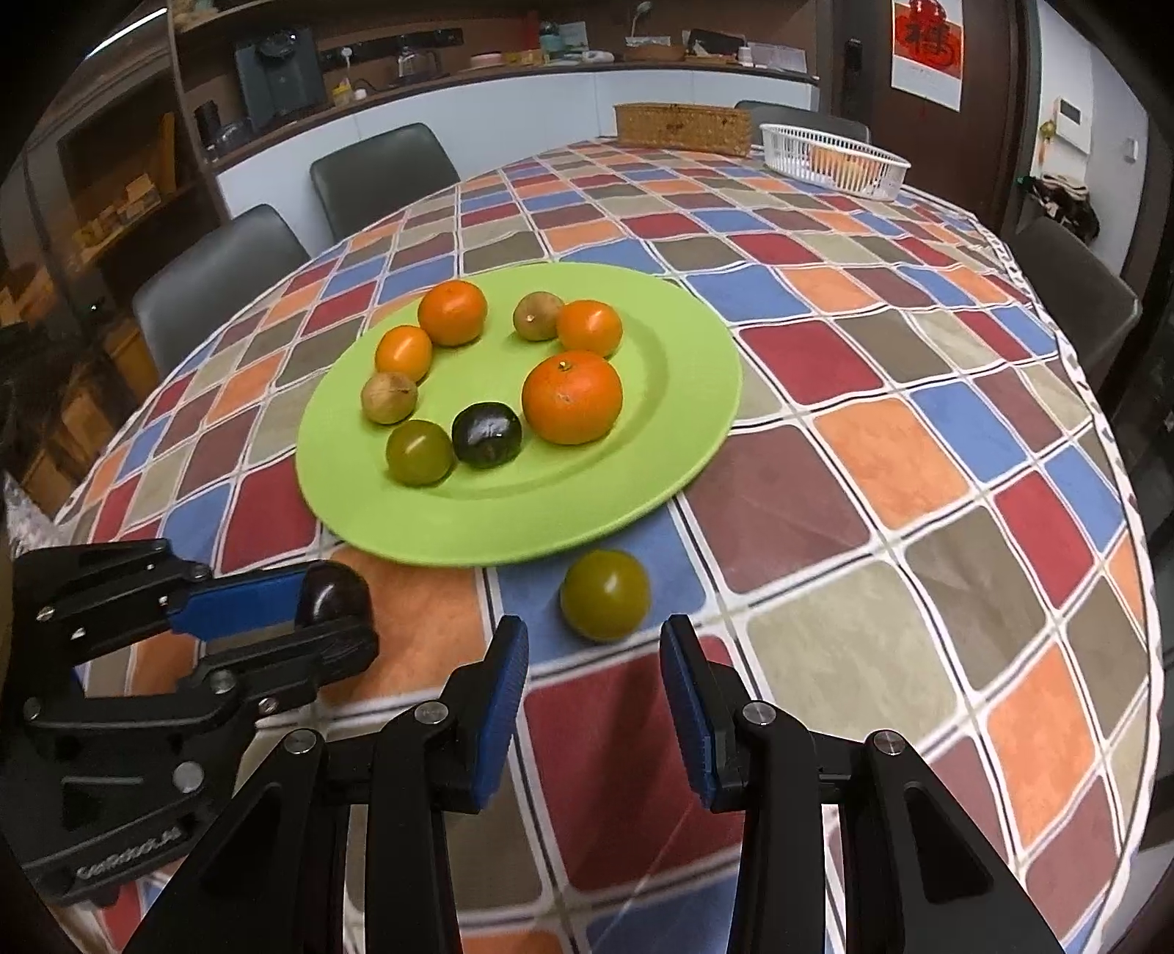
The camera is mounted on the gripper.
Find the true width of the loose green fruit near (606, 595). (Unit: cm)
~2.9 centimeters.
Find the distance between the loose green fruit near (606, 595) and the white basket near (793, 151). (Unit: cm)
~73.4 centimeters.
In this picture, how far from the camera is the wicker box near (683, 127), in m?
~0.603 meters.
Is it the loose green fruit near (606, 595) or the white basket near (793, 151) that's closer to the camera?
The loose green fruit.
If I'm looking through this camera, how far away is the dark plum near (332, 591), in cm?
~11.2 centimeters.
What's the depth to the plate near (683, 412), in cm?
~17.9 centimeters.
